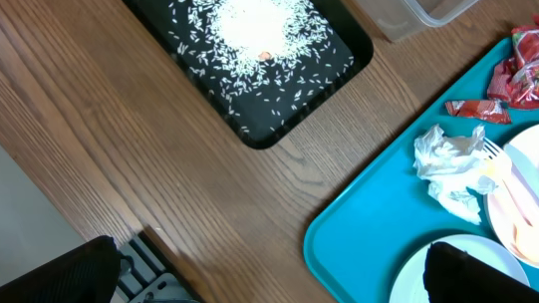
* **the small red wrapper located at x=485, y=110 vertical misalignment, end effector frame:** 7 cm down
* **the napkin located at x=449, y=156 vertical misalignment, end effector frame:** 10 cm down
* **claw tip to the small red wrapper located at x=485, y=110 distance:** 40 cm
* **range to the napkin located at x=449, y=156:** 36 cm
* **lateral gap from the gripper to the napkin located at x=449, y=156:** 20 cm to the right
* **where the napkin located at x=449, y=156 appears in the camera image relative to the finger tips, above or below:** above
